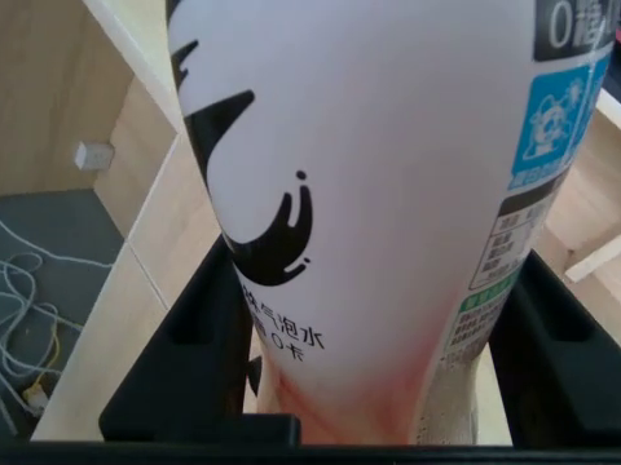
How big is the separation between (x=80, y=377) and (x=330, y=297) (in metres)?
0.594

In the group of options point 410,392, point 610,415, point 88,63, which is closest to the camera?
point 610,415

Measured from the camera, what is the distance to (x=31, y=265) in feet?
3.940

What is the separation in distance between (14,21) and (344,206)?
1.171 m

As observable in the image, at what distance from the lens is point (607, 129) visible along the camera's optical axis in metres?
0.549

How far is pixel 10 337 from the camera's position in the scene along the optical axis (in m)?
1.068

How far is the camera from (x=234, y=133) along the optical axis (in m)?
0.063

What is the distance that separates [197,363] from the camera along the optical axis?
7.7cm

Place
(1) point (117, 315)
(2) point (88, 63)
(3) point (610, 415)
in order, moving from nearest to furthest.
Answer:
(3) point (610, 415) → (1) point (117, 315) → (2) point (88, 63)

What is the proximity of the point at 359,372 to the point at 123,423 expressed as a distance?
0.133 feet

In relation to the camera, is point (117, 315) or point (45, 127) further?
point (45, 127)

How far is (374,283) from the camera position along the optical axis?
68 mm

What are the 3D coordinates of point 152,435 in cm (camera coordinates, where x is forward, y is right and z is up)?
(6.6, -2.4, -3.1)

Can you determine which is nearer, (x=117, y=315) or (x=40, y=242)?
(x=117, y=315)

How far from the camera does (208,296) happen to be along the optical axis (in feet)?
0.304

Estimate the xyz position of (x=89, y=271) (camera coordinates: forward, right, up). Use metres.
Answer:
(1.261, -0.636, -0.115)

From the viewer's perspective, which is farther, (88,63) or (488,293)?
(88,63)

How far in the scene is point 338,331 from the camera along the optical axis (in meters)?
0.076

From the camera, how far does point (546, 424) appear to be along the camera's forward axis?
72 mm

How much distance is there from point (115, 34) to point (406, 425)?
40.8cm

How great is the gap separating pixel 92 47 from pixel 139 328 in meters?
0.896

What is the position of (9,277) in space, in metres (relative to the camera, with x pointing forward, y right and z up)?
(1.157, -0.789, -0.118)

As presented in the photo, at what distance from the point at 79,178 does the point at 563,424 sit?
150.6 cm
